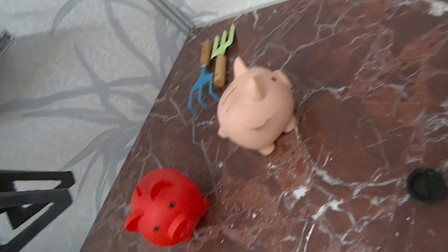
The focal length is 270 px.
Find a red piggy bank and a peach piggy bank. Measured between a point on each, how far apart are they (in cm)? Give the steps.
Red piggy bank: at (169, 206), depth ~ 39.3 cm
Peach piggy bank: at (256, 107), depth ~ 36.8 cm
Difference across the image ~ 18.0 cm
Depth difference = 39.3 - 36.8 = 2.5 cm
Total distance = sqrt(difference across the image**2 + depth difference**2) = sqrt(18.0**2 + 2.5**2) = 18.2 cm
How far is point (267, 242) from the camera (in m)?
0.366
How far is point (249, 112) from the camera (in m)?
0.370
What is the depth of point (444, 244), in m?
0.254
